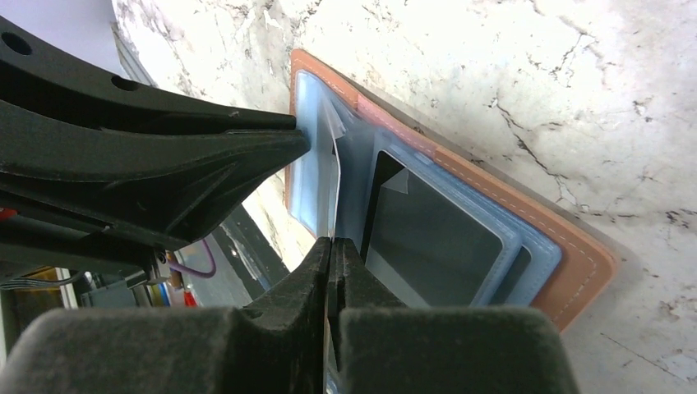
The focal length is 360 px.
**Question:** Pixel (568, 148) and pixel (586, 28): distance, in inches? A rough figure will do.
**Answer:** 1 inch.

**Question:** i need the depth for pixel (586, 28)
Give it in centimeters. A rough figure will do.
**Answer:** 8 centimeters.

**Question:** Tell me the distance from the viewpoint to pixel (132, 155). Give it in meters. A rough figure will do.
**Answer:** 0.12 meters.

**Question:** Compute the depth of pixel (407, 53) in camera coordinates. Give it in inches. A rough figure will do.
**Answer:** 5 inches.

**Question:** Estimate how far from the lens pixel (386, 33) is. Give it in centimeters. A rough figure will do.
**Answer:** 13 centimeters.

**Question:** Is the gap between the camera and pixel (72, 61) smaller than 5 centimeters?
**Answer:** No.

